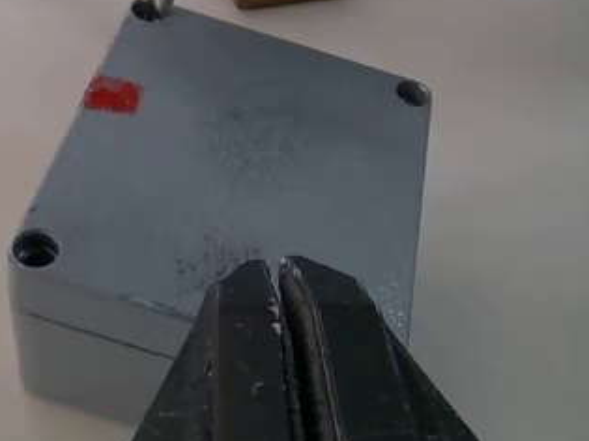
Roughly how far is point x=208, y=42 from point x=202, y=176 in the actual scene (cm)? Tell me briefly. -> That's roughly 3 centimetres.
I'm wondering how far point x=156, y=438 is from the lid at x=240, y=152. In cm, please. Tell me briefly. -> Straight line: 7 centimetres.
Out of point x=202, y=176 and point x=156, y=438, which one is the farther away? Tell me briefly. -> I'd go with point x=202, y=176.
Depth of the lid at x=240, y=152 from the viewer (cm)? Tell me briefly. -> Depth: 13 centimetres.
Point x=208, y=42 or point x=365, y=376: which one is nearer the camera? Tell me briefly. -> point x=365, y=376
